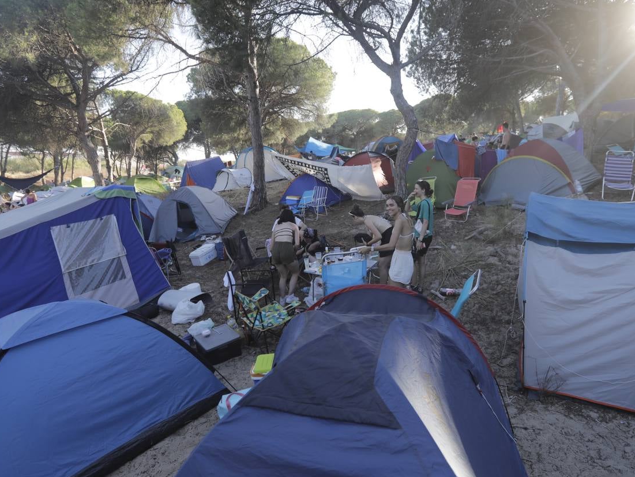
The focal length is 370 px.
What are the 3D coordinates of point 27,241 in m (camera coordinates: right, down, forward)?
(-3.86, 0.04, 5.12)

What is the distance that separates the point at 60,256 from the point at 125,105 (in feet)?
62.5

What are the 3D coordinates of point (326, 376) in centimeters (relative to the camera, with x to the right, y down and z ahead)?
(5, 75, 203)

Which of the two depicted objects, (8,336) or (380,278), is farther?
(380,278)

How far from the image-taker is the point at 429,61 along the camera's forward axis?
11.1 metres

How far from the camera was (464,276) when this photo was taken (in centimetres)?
560

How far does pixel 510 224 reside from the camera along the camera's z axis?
22.2ft

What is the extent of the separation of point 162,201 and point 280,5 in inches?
209

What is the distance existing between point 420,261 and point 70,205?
506 cm

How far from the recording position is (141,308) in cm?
593

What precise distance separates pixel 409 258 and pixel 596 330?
1978 mm

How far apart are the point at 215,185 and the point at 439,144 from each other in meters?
11.1

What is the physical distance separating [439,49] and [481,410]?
10.7 meters

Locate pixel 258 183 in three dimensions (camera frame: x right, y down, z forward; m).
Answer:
(-1.81, -1.72, 11.51)

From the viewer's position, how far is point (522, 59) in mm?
11699

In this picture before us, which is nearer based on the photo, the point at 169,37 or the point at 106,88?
the point at 169,37

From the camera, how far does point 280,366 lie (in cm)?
212

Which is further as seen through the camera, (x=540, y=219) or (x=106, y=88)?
(x=106, y=88)

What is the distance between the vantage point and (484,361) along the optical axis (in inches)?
118

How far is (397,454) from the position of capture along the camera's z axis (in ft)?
5.48

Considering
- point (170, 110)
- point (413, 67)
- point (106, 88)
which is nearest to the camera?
point (413, 67)

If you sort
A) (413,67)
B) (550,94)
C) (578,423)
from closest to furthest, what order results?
(578,423), (413,67), (550,94)

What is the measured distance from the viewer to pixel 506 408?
10.3 feet
